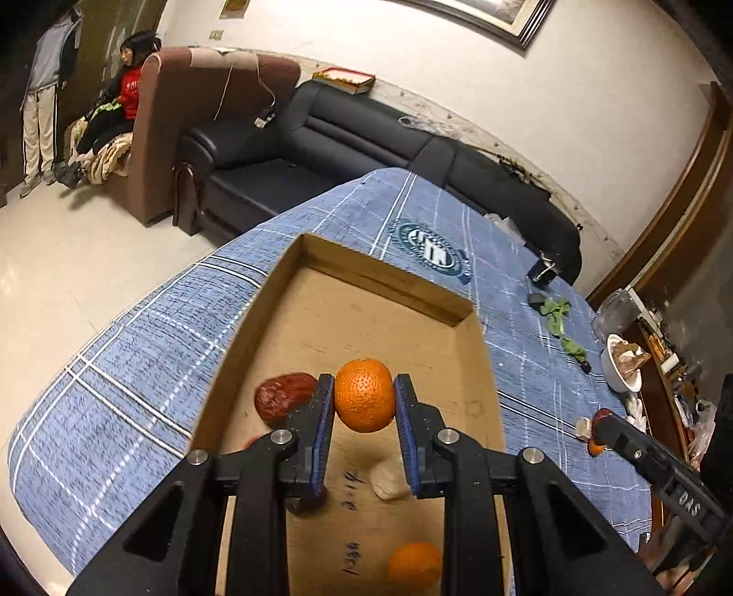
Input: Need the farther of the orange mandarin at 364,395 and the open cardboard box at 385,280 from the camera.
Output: the open cardboard box
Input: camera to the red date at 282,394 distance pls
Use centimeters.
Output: ~15.8 centimeters
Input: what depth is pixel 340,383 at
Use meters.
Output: ~0.113 meters
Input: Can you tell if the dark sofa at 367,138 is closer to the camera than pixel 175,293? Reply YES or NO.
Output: NO
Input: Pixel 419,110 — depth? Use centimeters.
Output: ~126.8 centimeters
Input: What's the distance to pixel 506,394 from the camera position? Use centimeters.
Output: ~28.5 centimeters
